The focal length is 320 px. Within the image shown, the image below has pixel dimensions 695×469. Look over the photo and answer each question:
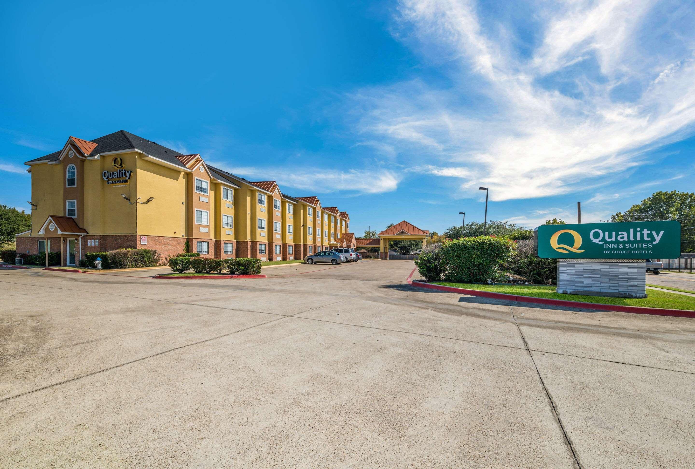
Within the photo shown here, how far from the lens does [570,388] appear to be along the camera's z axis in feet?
13.0

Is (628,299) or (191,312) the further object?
(628,299)

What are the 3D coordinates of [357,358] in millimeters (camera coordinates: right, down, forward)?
(155, 1913, 4938)

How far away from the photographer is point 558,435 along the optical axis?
294cm

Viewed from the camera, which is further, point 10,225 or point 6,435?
point 10,225

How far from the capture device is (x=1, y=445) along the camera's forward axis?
8.79 feet

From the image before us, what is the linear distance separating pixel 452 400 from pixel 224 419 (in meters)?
2.44

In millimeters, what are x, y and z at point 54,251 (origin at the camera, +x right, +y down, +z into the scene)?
(-24829, 1412, 27094)

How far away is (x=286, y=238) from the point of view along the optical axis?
4550 centimetres

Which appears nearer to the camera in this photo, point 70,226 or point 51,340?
point 51,340

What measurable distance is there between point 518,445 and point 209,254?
33045mm

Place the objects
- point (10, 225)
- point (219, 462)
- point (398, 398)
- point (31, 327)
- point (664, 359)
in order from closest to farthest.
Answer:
point (219, 462)
point (398, 398)
point (664, 359)
point (31, 327)
point (10, 225)

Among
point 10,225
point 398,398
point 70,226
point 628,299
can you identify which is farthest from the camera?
point 10,225

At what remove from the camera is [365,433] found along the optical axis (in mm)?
2926

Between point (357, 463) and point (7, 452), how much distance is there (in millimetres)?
2847

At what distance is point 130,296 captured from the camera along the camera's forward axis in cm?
1077

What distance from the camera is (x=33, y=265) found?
26.3 meters

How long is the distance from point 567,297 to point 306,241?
1666 inches

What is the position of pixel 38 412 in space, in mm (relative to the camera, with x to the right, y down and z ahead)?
(-3117, 1795, 3221)

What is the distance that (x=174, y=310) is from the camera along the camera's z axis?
846 centimetres

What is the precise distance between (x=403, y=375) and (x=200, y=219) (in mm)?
30831

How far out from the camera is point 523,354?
520cm

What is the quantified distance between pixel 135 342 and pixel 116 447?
343 centimetres
